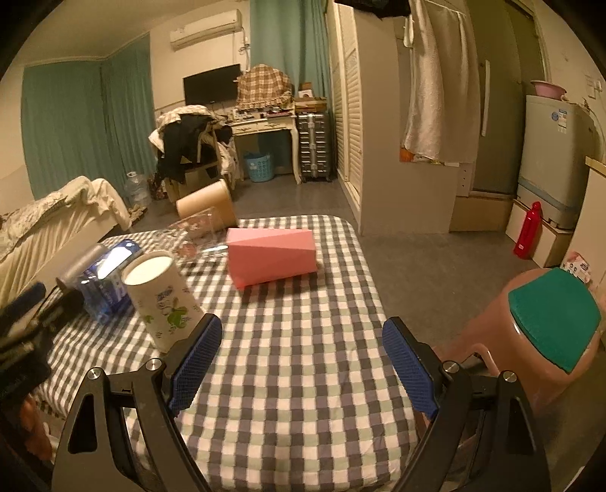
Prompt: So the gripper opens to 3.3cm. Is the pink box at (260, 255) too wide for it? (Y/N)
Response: Y

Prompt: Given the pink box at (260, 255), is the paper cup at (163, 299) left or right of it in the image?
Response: left

